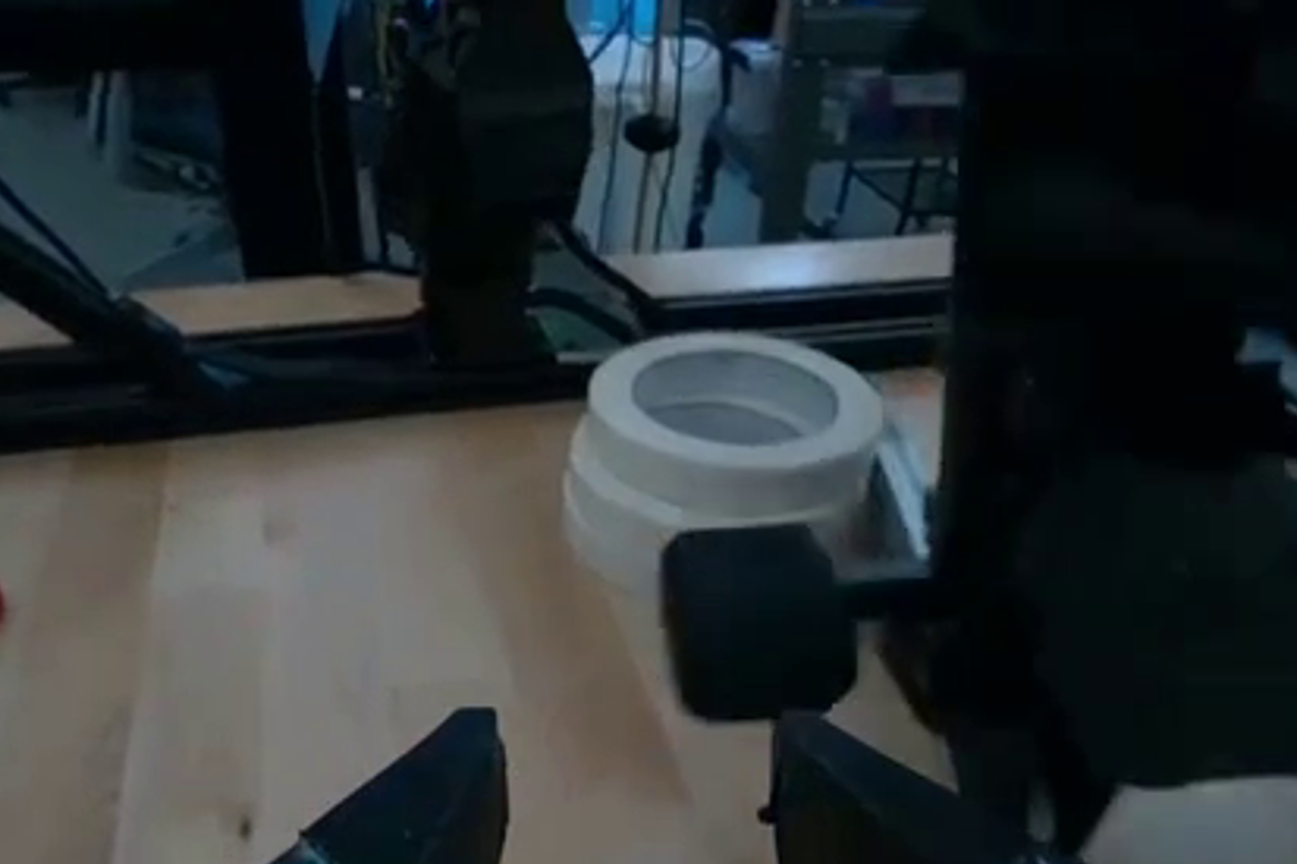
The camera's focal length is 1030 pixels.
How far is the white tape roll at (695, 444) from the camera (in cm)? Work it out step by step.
Real span ≈ 10.3 cm
Edge pixels: (589, 396), (869, 452)
Span in pixels = √((869 − 589)² + (452 − 396)²) = 286 px
Distance from the camera = focal length × real span / span in pixels = 1030 × 10.3 / 286 = 37.1 cm
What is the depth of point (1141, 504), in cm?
18.1
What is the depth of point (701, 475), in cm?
35.4
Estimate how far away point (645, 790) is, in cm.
31.6
